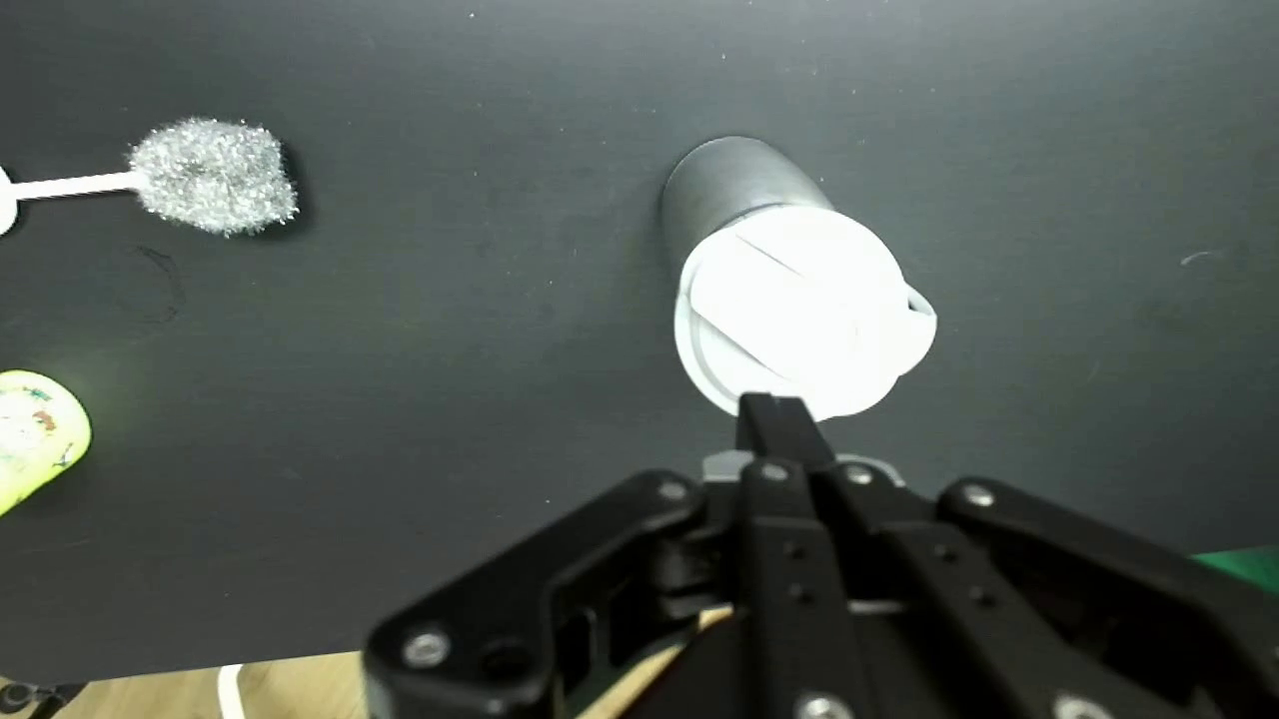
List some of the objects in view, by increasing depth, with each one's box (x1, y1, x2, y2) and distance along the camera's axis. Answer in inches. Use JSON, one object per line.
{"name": "white tumbler with lid", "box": [661, 137, 937, 419], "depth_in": 10.4}
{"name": "silver scrubbing brush", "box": [0, 118, 298, 235], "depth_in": 17.3}
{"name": "yellow green object", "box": [0, 369, 91, 514], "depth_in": 20.8}

